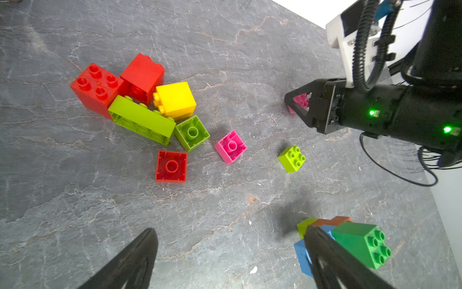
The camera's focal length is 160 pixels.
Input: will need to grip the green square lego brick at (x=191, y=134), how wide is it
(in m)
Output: 0.036 m
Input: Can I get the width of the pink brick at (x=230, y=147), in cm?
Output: 3.7 cm
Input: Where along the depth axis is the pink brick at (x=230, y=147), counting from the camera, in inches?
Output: 9.1 in
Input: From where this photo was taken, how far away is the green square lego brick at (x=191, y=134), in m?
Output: 0.211 m
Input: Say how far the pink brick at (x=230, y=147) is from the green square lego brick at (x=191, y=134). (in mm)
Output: 56 mm
